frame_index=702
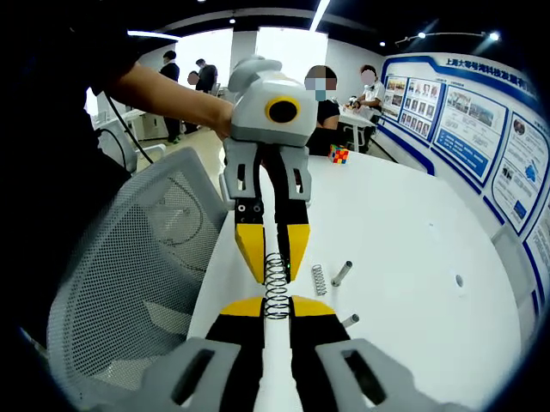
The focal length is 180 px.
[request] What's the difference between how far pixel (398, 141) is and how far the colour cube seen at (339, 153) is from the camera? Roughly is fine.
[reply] About 220 cm further away.
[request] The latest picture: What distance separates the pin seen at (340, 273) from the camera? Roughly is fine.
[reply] Depth: 25 cm.
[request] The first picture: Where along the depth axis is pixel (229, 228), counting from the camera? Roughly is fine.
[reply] Approximately 35 cm.
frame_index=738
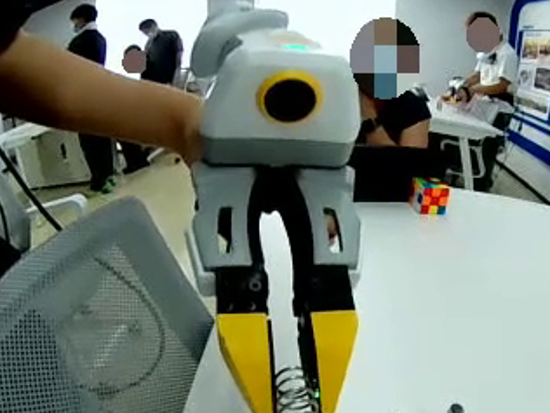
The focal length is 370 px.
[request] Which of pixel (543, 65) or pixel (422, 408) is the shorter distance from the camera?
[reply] Closer: pixel (422, 408)
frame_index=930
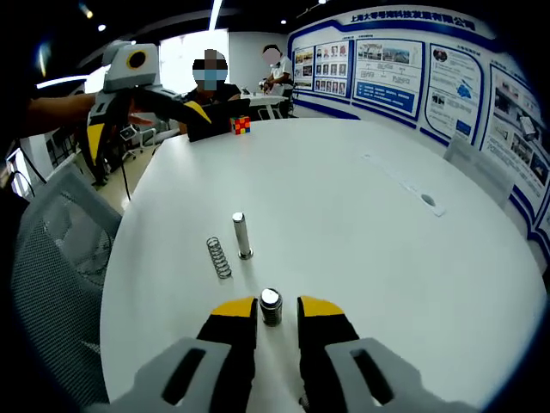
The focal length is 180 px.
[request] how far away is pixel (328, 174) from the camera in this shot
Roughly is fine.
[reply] The camera is 35 cm from pixel (328, 174).
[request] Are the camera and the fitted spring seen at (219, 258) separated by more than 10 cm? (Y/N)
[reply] Y
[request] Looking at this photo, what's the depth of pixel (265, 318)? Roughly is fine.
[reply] I'd estimate 13 cm.
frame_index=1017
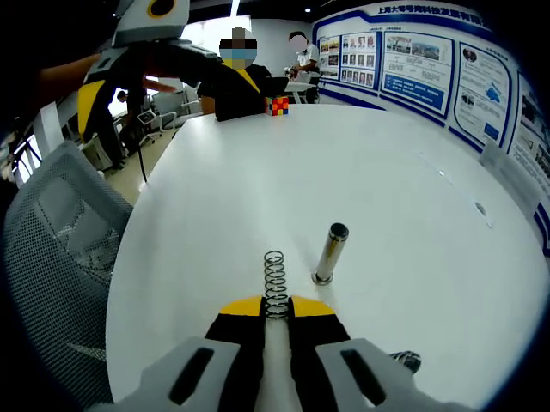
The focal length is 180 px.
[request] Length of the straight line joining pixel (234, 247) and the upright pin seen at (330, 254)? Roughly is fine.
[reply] Approximately 9 cm.
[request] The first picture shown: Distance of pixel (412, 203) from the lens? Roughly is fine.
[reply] About 50 cm.
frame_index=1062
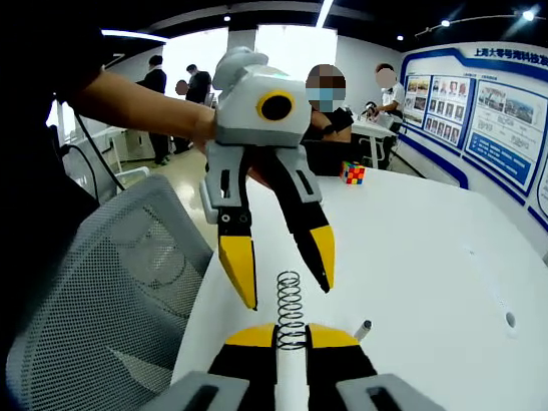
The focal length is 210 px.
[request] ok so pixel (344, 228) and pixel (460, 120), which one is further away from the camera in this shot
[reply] Pixel (460, 120) is the farther one.
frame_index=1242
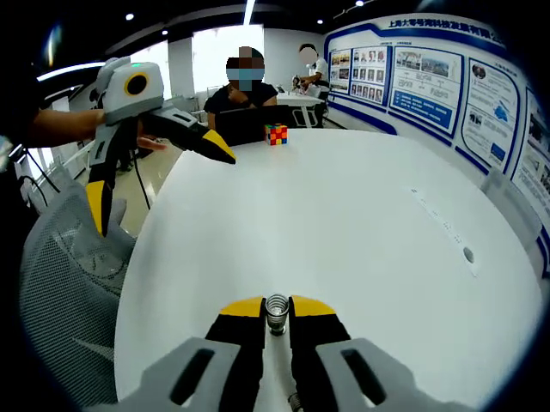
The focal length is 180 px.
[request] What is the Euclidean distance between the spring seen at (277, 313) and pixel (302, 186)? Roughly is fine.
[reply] It's about 28 cm.
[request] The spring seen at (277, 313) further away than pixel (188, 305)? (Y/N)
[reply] N
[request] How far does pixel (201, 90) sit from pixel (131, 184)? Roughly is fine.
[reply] Roughly 290 cm in a straight line.
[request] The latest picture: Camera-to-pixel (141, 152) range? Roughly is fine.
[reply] Looks like 270 cm.
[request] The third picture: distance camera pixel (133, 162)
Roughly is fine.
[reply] About 256 cm.
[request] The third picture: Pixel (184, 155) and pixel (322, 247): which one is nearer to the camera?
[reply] Should be pixel (322, 247).
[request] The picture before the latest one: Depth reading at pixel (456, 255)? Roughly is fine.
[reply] Maybe 34 cm.
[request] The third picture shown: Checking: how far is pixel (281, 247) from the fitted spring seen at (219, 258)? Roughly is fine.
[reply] Just about 7 cm.
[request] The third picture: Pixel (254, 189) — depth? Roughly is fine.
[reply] Maybe 31 cm.
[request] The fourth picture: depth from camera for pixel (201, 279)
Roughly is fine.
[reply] Its depth is about 13 cm.
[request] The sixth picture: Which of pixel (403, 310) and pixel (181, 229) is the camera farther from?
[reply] Looks like pixel (181, 229).
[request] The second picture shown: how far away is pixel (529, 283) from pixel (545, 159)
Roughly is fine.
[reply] About 348 cm.
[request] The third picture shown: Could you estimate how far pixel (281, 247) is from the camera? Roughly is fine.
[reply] That's 21 cm.
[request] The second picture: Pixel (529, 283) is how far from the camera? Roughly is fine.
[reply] Looks like 44 cm.
